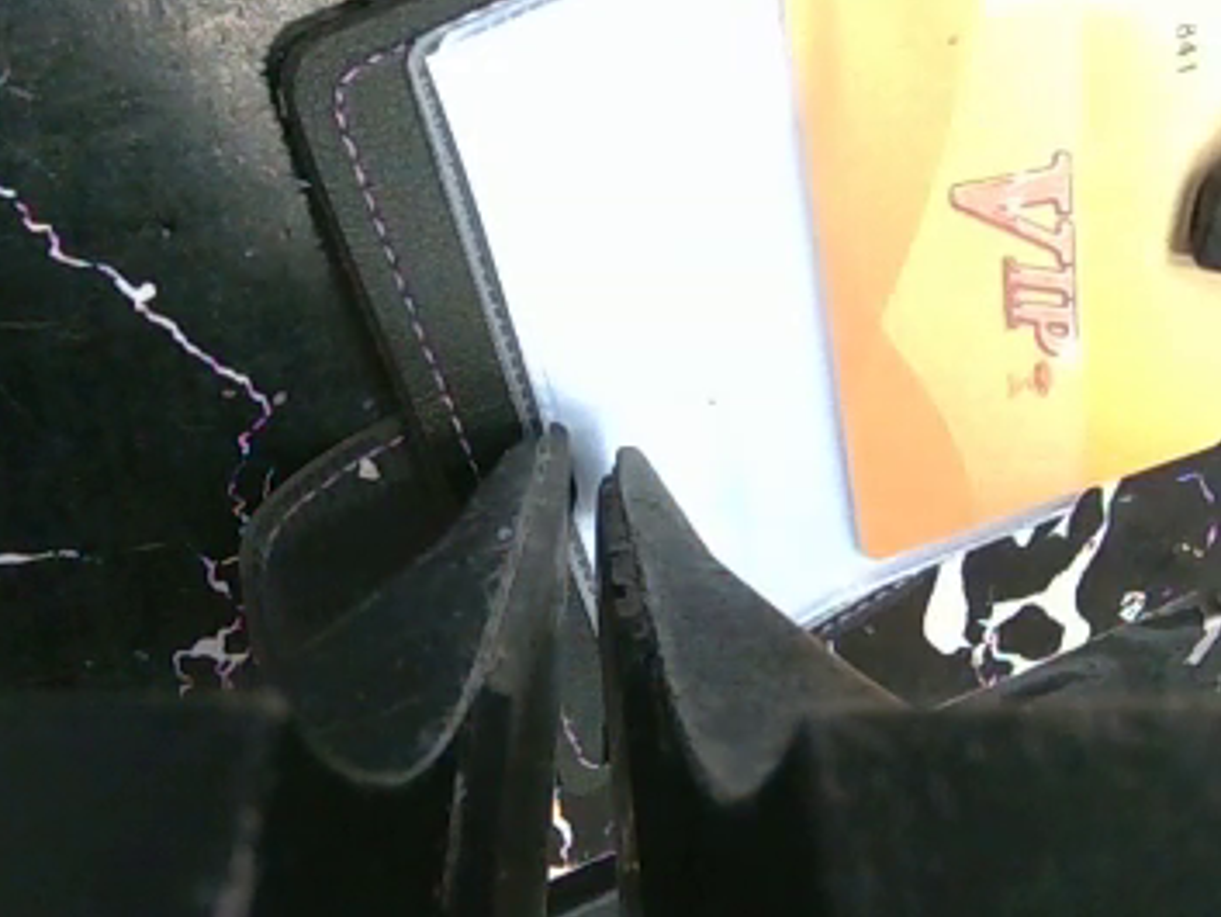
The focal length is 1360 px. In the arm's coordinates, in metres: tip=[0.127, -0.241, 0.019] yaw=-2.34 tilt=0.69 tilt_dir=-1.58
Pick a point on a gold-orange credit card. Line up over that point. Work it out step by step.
Gold-orange credit card: at (1015, 32)
Spot straight below the gripper: (547, 448)
Gap right in the image ≈ 0.054 m
Gap up in the image ≈ 0.043 m
Image right, in the arm's axes = (cos(yaw), sin(yaw)) = (cos(-2.34), sin(-2.34)) = (-0.696, -0.718)
Image up, in the arm's axes = (-sin(yaw), cos(yaw)) = (0.718, -0.696)
Move = gap right * image right + gap up * image up = 0.054 * (-0.696, -0.718) + 0.043 * (0.718, -0.696) = (-0.007, -0.069) m
Goal = tip + move = (0.127, -0.241) + (-0.007, -0.069) = (0.120, -0.310) m
Length of the move = sqrt((-0.007)^2 + (-0.069)^2) = 0.069 m
Lined up to begin with (within 0.02 m)? 0.069 >= 0.02, so no
